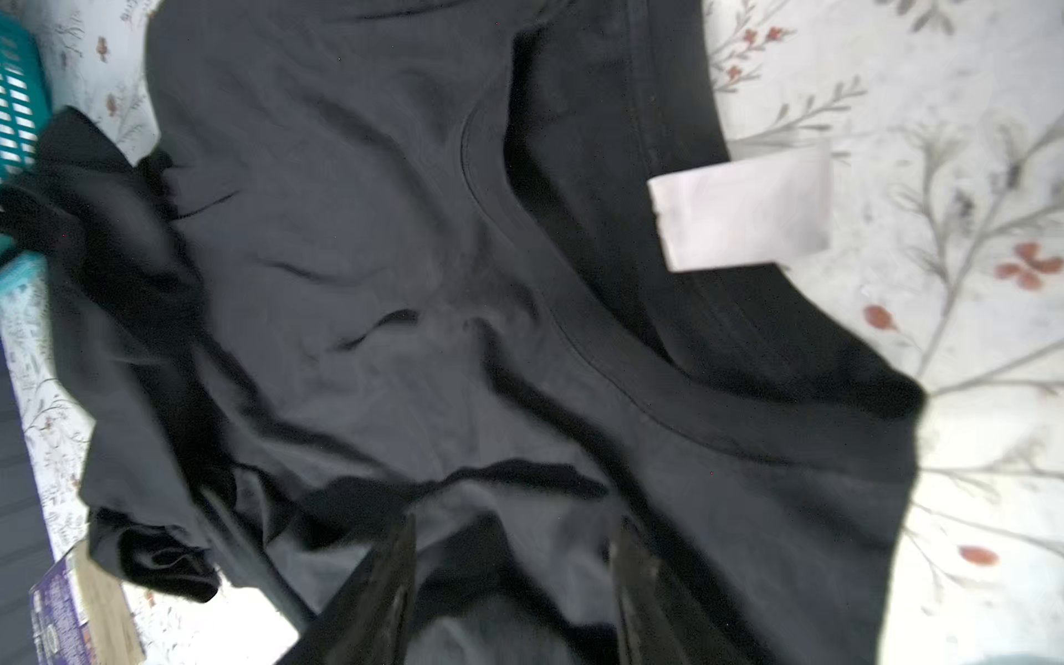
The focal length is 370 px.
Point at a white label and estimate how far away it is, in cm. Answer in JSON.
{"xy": [743, 211], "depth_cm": 12.5}
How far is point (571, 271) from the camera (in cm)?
14.2
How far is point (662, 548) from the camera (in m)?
0.140
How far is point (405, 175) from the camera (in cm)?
17.6
